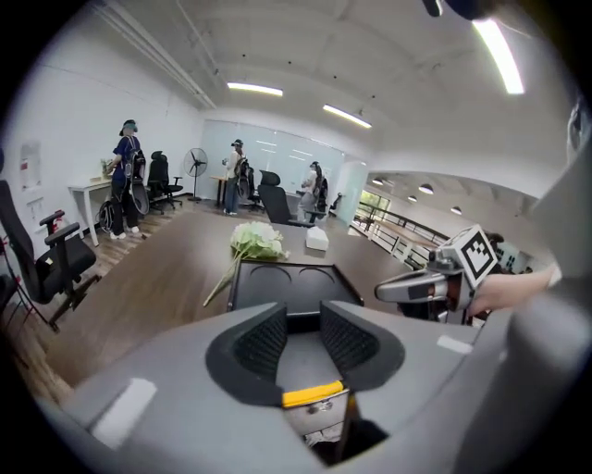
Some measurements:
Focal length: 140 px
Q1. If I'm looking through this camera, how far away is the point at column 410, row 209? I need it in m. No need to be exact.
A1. 3.88 metres.

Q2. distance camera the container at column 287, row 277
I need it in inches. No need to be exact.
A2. 11 inches.

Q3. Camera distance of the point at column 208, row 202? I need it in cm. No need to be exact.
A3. 326 centimetres.

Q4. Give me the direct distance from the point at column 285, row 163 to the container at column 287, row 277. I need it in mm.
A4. 3983 millimetres.

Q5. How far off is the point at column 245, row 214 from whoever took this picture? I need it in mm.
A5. 3069 millimetres.

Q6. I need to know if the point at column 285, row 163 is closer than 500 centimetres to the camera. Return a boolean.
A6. True

